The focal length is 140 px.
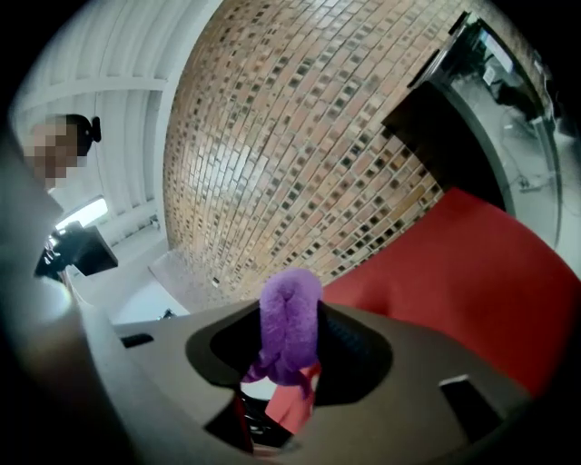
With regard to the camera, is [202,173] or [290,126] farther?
[202,173]

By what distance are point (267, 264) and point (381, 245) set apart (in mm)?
850

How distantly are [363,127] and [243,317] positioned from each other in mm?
739

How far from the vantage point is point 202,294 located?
2313 millimetres

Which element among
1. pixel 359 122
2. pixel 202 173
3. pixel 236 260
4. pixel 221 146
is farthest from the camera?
pixel 236 260

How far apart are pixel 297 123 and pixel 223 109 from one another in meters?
0.485

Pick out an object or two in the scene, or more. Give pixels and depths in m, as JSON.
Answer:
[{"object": "purple cloth", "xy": [290, 323], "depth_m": 0.078}]

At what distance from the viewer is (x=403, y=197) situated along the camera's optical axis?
546 mm

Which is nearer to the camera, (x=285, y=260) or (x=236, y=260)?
(x=285, y=260)

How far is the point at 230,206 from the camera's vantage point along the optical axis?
0.949 metres

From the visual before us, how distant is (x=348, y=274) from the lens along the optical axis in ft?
1.846

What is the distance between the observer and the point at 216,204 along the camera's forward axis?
99.2 cm

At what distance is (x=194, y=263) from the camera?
1707 mm

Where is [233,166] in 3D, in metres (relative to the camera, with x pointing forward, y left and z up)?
(0.785, 0.349, 0.404)

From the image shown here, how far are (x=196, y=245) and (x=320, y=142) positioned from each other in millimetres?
1619

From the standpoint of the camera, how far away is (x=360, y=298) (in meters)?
0.402

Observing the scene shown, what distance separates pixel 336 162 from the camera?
591 mm

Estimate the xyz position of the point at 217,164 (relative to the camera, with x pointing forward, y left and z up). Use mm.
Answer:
(816, 486, 446)
